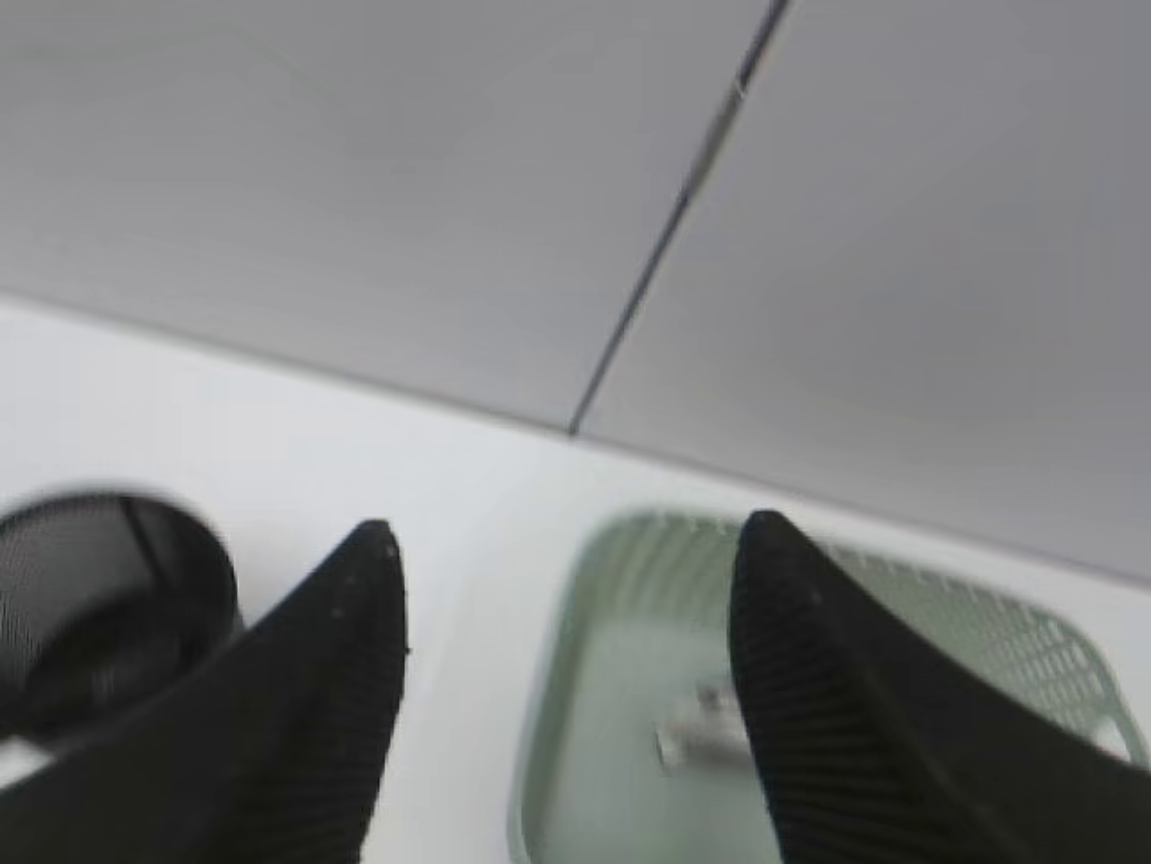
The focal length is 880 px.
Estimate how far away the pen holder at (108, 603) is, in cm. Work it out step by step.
Physical size ≈ 7.2 cm
Edges: (119, 492), (119, 710)
Apparent size = 710 - 492 = 218 px
Depth = focal length · physical size / apparent size = 880 · 7.2 / 218 = 29.1 cm
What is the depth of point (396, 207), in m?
0.321
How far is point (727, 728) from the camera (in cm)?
34.0
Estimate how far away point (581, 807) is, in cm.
32.3
